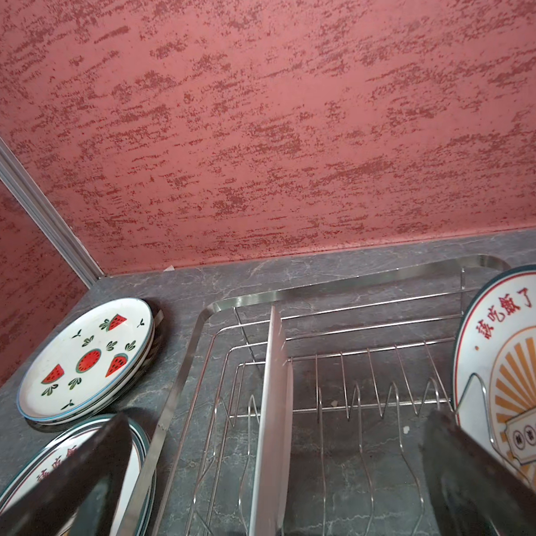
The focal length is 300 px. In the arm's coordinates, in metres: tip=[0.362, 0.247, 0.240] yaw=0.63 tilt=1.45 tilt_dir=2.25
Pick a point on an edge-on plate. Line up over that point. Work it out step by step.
Edge-on plate: at (274, 371)
Going straight down, the gripper lands: below the image
Offset right in the image ≈ -0.017 m
Offset up in the image ≈ 0.068 m
Image right, in the arm's axes = (cos(yaw), sin(yaw)) = (cos(0.63), sin(0.63)) = (0.808, 0.589)
Image up, in the arm's axes = (-sin(yaw), cos(yaw)) = (-0.589, 0.808)
Move = offset right × image right + offset up × image up = -0.017 × (0.808, 0.589) + 0.068 × (-0.589, 0.808) = (-0.054, 0.045) m
Goal = tip + move = (0.362, 0.247) + (-0.054, 0.045) = (0.308, 0.292) m
Length of the move = √((-0.054)² + 0.045²) = 0.070 m
Lined up already (within 0.02 m)? 0.070 ≥ 0.02, so no
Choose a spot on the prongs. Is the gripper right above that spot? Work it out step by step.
Prongs: at (359, 403)
Going straight down, the gripper lands: below the image
Offset right in the image ≈ 0.023 m
Offset up in the image ≈ 0.135 m
Image right, in the arm's axes = (cos(yaw), sin(yaw)) = (cos(0.63), sin(0.63)) = (0.808, 0.589)
Image up, in the arm's axes = (-sin(yaw), cos(yaw)) = (-0.589, 0.808)
Move = offset right × image right + offset up × image up = 0.023 × (0.808, 0.589) + 0.135 × (-0.589, 0.808) = (-0.061, 0.123) m
Goal = tip + move = (0.362, 0.247) + (-0.061, 0.123) = (0.301, 0.370) m
Length of the move = √((-0.061)² + 0.123²) = 0.137 m
Lined up (within 0.02 m)? 0.137 ≥ 0.02, so no
